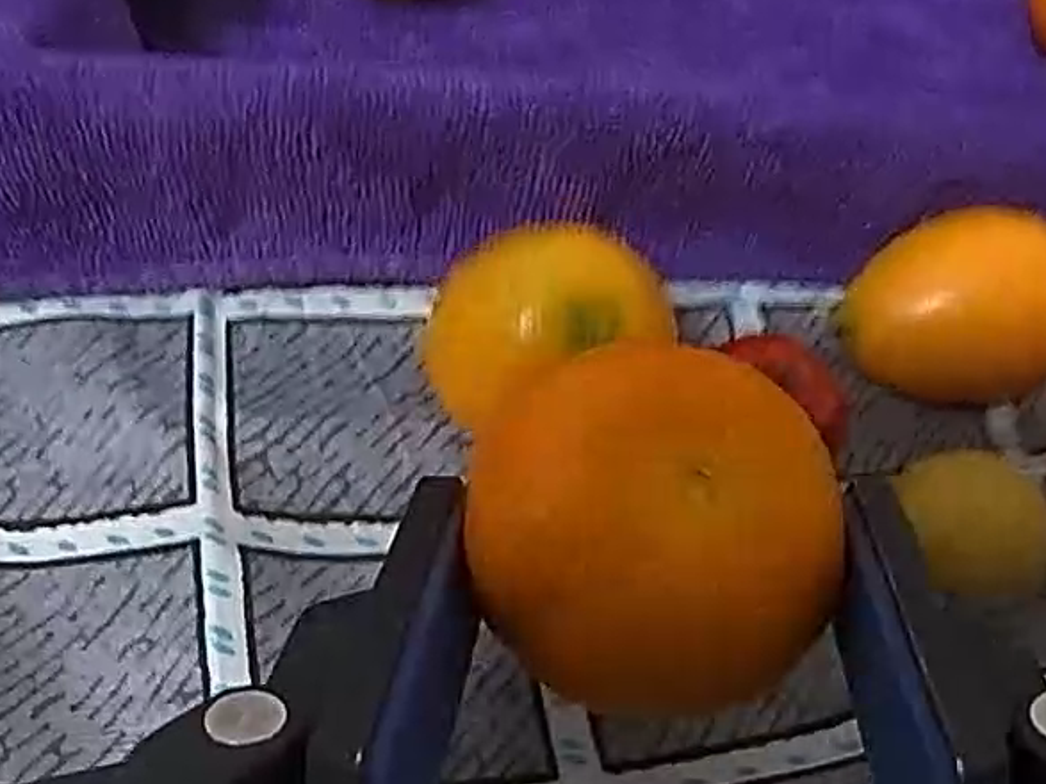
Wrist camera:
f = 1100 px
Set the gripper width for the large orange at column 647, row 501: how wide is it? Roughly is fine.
Approximately 36 mm.
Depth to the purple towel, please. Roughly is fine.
Approximately 230 mm.
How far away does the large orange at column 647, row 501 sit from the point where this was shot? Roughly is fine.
Approximately 98 mm.
